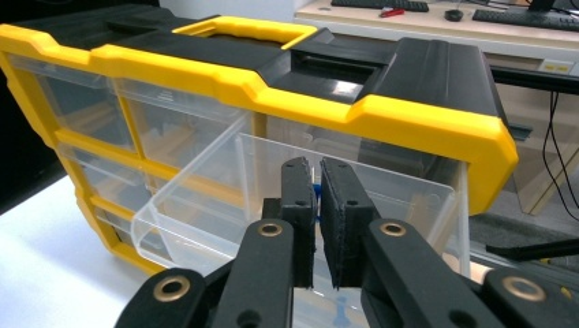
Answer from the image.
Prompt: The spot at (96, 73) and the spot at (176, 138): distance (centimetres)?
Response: Straight line: 7.2 centimetres.

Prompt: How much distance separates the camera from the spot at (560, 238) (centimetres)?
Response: 124.0 centimetres from the camera.

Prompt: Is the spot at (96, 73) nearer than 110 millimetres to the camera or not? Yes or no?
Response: no

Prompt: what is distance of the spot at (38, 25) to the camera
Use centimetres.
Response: Somewhere near 25.9 centimetres.

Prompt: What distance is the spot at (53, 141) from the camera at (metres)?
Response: It's about 0.311 metres away.

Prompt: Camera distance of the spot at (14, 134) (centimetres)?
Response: The spot at (14, 134) sits about 113.4 centimetres away.

